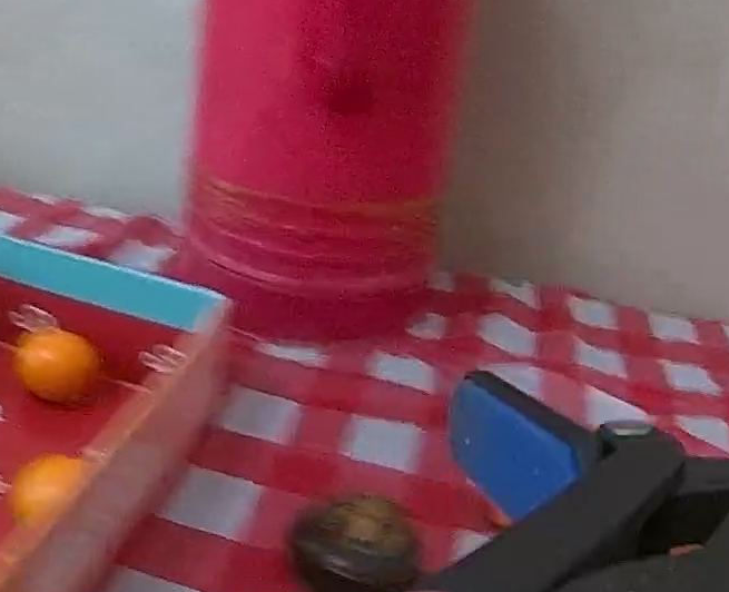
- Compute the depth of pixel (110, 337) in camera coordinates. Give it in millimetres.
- 351 mm
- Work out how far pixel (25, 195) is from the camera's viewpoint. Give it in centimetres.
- 53.4 cm
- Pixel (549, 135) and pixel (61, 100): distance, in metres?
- 0.339 m
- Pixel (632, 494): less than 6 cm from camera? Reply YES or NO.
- NO
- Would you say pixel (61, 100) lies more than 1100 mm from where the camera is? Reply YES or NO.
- NO
